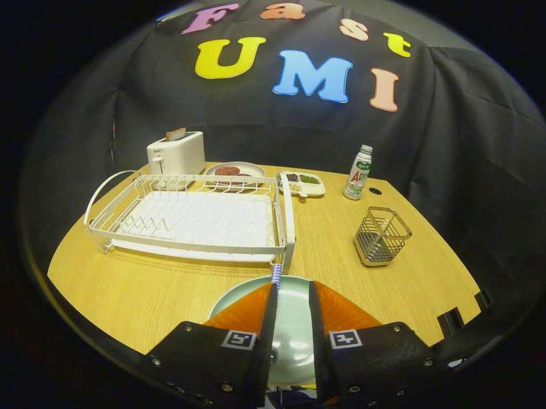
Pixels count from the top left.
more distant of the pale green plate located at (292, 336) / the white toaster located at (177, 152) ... the white toaster
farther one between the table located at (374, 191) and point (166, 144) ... the table located at (374, 191)
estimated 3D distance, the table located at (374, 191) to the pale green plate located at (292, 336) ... 26.2 inches
